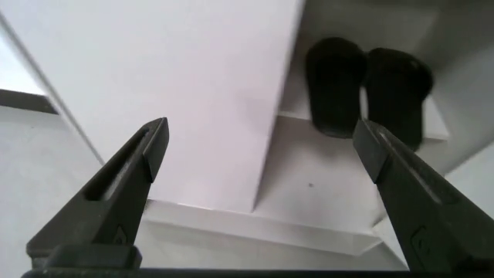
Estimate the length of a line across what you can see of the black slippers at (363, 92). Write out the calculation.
Physical span ≈ 13.5 cm
Opposite edges: (307, 81), (421, 104)
Span in pixels = √((421 − 307)² + (104 − 81)²) = 116 px
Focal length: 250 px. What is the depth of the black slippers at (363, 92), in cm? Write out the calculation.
Distance = focal length × physical span / span in pixels = 250 × 13.5 / 116 = 29.1 cm
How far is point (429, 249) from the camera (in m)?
0.08
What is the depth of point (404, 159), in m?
0.09
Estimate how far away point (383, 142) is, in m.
0.10
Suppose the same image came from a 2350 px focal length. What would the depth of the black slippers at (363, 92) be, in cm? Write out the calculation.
Distance = focal length × physical span / span in pixels = 2350 × 13.5 / 116 = 273.5 cm
